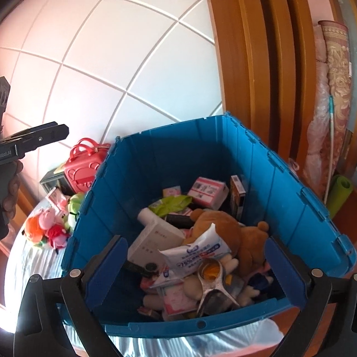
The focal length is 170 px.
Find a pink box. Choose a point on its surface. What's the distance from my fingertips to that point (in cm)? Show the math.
Where the fingertips would meet: at (198, 234), depth ≈ 12.9 cm
Pink box: at (209, 190), depth ≈ 55.0 cm
Forward = object depth - fingertip depth = 55.0 - 12.9 = 42.1 cm
Right of the fingertips ≈ 4.0 cm
Down from the fingertips ≈ -2.7 cm
Distance = sqrt(forward^2 + right^2 + down^2) = sqrt(42.1^2 + 4.0^2 + (-2.7)^2) = 42.4 cm
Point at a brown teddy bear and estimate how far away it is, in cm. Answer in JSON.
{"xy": [227, 227], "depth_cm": 32.8}
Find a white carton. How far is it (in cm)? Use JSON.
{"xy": [155, 241], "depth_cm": 35.2}
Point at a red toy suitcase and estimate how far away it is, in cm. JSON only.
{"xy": [82, 164], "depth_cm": 65.4}
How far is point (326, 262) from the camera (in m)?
0.164
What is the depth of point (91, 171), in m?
0.680
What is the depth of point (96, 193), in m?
0.322
